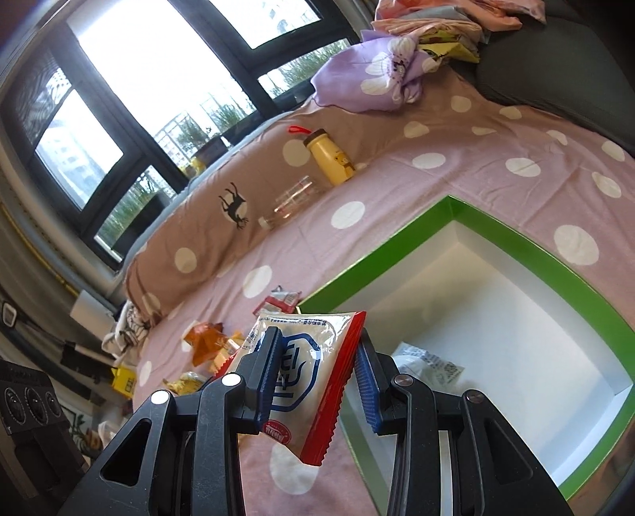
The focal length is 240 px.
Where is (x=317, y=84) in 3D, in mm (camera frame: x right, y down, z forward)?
(4, -487, 503)

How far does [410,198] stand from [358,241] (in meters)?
0.115

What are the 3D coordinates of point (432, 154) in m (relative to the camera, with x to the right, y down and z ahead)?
(0.241, -0.241, 0.423)

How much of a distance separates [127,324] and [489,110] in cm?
125.3

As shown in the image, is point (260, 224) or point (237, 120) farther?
point (237, 120)

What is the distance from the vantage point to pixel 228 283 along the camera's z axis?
514 mm

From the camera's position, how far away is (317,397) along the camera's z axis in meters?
0.094

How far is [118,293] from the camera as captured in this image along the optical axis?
107.1 cm

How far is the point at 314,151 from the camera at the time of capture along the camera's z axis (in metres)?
0.537

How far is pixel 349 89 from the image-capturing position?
0.462 metres

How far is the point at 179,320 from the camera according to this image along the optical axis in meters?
0.539

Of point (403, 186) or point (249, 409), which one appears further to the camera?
point (403, 186)

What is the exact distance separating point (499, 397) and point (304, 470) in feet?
0.660

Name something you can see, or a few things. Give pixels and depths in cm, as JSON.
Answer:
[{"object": "red-edged pack", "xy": [313, 381], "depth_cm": 10.0}]

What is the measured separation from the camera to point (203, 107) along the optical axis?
97.9 centimetres

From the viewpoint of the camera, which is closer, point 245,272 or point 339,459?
point 339,459

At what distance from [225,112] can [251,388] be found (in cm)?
138.5

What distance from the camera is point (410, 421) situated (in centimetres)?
6.1
